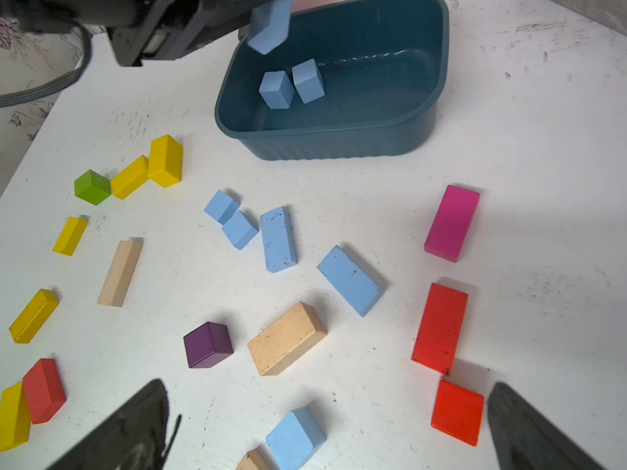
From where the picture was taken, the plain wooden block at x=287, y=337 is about 261 mm away.
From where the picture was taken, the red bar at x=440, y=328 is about 235 mm away.
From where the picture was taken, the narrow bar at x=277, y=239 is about 316 mm away.
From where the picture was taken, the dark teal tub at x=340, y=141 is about 298 mm away.
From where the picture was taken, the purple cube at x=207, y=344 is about 286 mm away.
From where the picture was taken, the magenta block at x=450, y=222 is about 260 mm away.
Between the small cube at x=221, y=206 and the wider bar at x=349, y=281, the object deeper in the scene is the small cube.
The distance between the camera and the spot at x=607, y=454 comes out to 189 mm.
